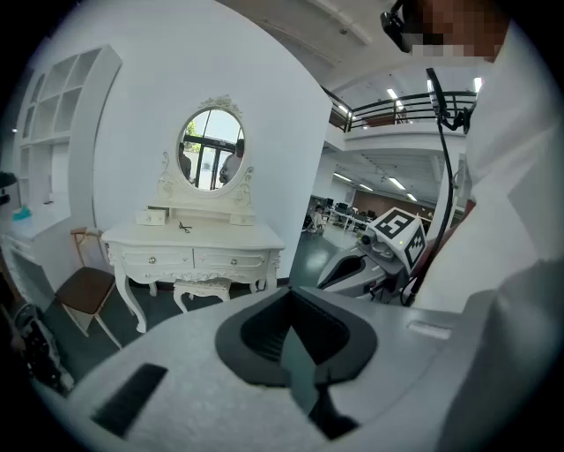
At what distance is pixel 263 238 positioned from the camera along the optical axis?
0.799 m

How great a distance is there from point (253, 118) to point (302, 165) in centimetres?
63.4

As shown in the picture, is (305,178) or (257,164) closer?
(257,164)

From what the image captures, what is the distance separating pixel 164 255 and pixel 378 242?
0.854 meters

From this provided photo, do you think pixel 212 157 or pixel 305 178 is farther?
pixel 305 178

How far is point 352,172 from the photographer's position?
4532 millimetres

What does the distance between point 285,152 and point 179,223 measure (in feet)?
3.412

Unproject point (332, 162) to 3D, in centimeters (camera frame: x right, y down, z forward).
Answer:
(151.8, -197.5, 384.2)

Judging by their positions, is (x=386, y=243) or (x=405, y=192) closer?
(x=386, y=243)

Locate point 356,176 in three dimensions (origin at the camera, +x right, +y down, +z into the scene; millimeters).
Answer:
(2782, -1907, 4614)

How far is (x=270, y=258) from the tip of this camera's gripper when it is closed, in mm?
645

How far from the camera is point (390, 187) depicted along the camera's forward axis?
460.1 centimetres

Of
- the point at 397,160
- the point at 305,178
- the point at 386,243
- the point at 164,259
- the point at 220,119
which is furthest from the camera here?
the point at 397,160

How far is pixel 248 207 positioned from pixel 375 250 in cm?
105.1

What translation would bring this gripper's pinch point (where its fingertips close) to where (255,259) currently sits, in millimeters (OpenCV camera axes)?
(-168, 135, 588)

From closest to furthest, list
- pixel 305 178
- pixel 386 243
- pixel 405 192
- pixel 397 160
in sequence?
pixel 386 243 → pixel 305 178 → pixel 397 160 → pixel 405 192

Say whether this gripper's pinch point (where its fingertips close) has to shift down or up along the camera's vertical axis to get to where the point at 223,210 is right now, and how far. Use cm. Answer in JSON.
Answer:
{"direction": "up", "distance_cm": 16.5}

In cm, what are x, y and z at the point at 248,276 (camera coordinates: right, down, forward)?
(-19.8, 28.6, 69.6)

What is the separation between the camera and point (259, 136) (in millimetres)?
962

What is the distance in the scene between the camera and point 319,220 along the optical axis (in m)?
3.882

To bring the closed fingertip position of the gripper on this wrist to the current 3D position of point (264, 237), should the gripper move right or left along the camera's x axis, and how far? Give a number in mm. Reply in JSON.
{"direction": "left", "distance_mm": 132}

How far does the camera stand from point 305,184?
136.7 centimetres

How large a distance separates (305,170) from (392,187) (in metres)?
5.535

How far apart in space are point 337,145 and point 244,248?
3786mm

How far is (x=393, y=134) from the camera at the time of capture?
85.14 inches

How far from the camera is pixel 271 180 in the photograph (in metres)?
1.160

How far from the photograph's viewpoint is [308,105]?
3.478 feet
